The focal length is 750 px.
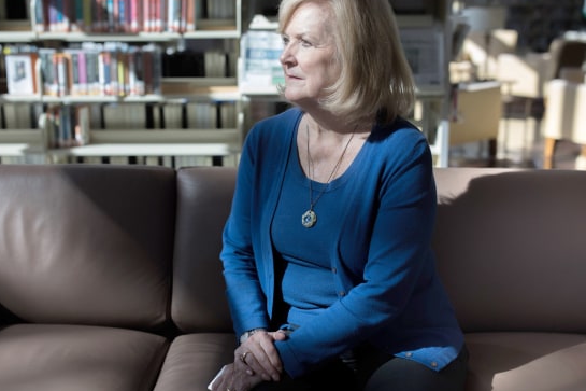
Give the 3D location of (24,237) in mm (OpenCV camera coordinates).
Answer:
(-748, 117, 2064)

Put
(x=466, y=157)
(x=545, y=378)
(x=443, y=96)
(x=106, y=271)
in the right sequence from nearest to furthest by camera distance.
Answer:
(x=545, y=378) → (x=106, y=271) → (x=443, y=96) → (x=466, y=157)

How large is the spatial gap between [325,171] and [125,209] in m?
0.68

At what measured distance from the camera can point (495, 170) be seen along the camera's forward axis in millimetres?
2096

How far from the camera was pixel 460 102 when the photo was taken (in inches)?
222

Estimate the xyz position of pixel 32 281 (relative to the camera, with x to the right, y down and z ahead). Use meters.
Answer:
(-0.72, 0.24, 2.05)

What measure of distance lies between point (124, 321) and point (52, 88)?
7.75 ft

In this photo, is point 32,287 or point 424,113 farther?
point 424,113

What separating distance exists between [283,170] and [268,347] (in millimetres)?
398

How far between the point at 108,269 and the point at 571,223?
1264mm

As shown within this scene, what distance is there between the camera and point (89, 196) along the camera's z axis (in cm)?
207

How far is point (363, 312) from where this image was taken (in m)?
1.54

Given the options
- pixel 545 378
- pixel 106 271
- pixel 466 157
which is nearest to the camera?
pixel 545 378

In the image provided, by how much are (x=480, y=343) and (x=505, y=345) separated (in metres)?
0.06

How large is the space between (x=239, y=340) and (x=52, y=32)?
9.43ft

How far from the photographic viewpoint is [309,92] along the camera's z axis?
5.28ft

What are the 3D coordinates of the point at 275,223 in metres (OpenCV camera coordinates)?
(-0.04, 0.06, 1.67)

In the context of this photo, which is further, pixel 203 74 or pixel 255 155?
pixel 203 74

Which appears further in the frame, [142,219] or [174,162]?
[174,162]

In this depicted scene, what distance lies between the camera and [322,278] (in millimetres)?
1641

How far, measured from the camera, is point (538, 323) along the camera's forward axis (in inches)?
78.7

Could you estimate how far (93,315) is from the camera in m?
2.06

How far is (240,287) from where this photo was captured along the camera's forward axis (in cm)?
174
